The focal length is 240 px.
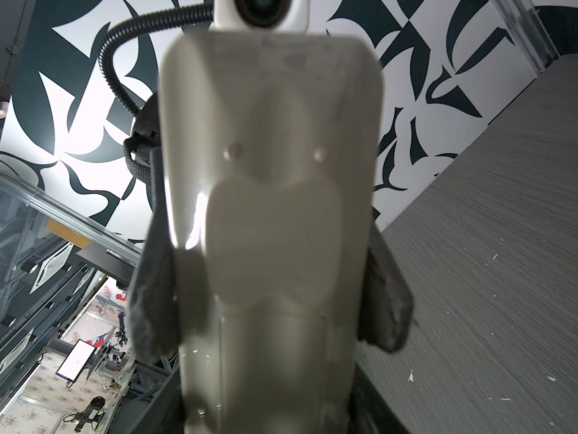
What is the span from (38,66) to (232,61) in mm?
832

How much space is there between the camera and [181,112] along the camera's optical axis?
55 mm

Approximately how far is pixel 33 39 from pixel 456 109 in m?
1.04

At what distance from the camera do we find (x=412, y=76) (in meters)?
0.62

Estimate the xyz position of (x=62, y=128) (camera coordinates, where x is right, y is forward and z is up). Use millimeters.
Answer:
(-607, 599, 222)

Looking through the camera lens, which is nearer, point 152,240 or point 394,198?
point 152,240

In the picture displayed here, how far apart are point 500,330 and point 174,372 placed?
0.49m

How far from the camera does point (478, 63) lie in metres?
0.63

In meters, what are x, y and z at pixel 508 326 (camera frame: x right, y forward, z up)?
(0.323, 0.393, -0.152)

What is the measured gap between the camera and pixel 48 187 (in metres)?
0.66

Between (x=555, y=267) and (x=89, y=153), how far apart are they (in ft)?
3.27

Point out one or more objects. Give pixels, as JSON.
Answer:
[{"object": "remote", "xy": [272, 225]}]

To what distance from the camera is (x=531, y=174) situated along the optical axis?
1.609ft

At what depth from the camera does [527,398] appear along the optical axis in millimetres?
339

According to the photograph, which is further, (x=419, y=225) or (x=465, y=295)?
(x=419, y=225)

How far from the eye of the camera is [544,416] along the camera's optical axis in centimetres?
32.1

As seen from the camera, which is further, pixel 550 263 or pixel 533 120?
pixel 533 120

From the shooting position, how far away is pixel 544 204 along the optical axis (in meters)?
0.45
